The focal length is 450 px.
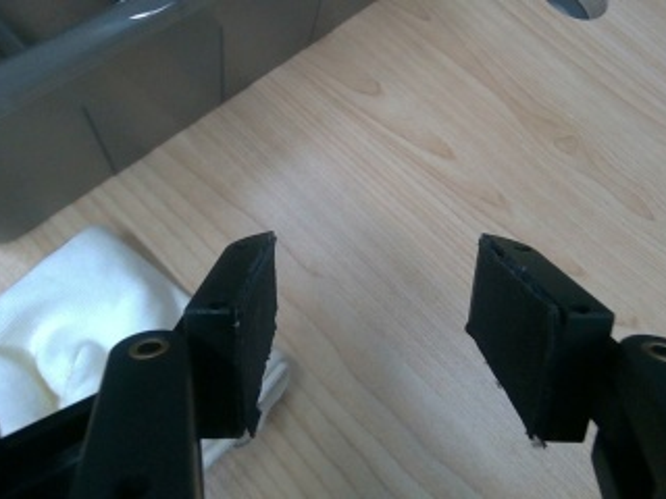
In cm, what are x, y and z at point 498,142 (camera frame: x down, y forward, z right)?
(-5.6, 23.6, 8.6)

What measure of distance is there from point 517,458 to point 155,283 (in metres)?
0.156

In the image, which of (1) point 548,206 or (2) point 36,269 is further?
(1) point 548,206

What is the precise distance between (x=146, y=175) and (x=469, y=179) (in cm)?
15.1

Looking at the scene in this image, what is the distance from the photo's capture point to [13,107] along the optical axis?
0.115 metres

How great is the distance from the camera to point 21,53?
0.115 metres

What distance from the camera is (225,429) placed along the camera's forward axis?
0.250 feet

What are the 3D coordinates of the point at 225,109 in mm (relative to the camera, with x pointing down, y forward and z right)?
(-66, 213, -51)

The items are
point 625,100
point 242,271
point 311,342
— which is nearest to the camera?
point 242,271

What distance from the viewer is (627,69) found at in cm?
27.5

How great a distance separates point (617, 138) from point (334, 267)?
7.20 inches

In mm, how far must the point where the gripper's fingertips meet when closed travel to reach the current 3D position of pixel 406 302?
87

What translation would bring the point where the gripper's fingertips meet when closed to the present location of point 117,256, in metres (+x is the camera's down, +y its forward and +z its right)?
(-0.006, 0.042, -0.082)

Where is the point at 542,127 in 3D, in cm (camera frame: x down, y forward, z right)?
(-6.6, 24.5, 11.3)

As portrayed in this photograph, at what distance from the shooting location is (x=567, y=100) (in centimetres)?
25.6

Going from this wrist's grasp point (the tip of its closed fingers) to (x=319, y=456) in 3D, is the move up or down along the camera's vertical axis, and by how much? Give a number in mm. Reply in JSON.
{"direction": "down", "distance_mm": 68}

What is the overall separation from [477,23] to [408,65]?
59 millimetres

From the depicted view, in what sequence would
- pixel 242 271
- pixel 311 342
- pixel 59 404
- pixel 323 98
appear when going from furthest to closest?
pixel 323 98 → pixel 311 342 → pixel 59 404 → pixel 242 271

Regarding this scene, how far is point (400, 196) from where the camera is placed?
0.701 feet

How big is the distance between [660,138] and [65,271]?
306 mm

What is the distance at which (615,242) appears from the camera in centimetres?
22.7

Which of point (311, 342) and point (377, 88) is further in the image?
point (377, 88)

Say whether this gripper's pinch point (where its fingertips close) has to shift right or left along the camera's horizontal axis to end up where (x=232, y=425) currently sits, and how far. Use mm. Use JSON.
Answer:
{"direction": "left", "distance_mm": 25}

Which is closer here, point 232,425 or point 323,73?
point 232,425

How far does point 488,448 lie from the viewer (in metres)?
0.179

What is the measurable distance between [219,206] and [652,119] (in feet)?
0.826

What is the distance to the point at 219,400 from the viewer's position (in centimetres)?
7.5
